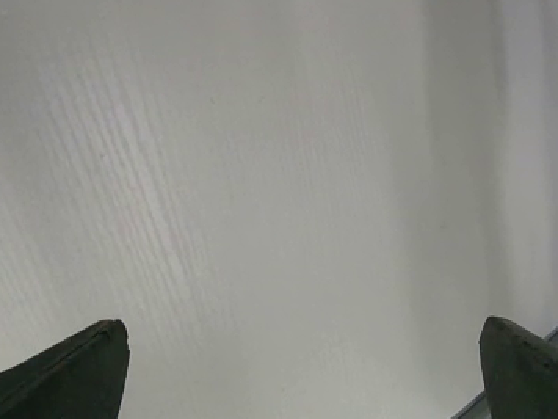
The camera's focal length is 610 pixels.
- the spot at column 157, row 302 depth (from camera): 321 mm.
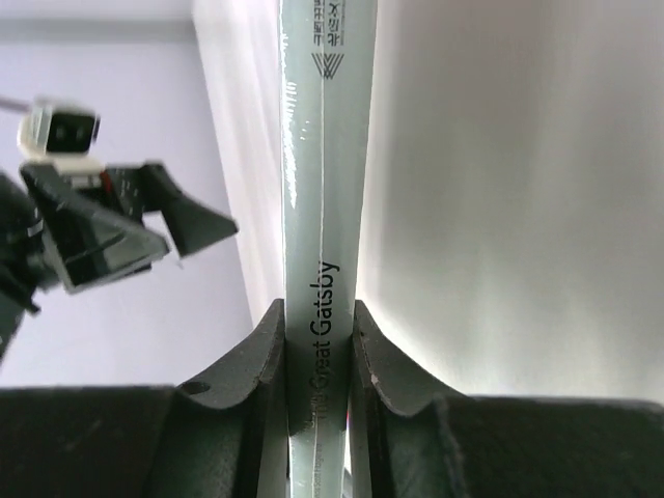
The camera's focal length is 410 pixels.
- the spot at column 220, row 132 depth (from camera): 757 mm.
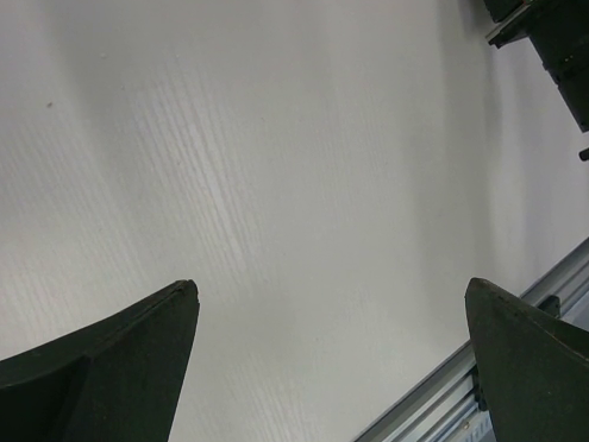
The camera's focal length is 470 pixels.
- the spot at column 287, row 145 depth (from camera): 336 mm.
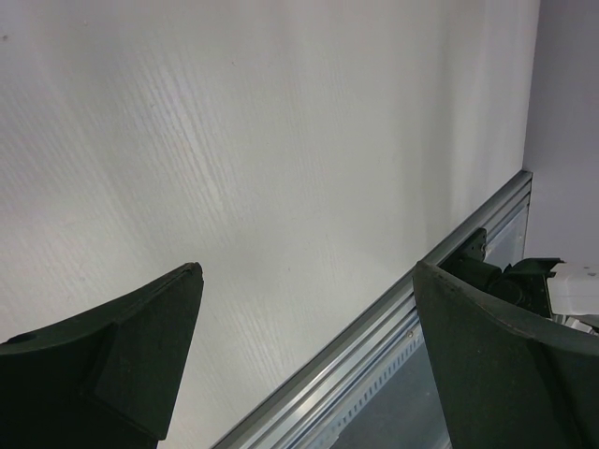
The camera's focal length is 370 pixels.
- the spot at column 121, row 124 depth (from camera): 220 mm.
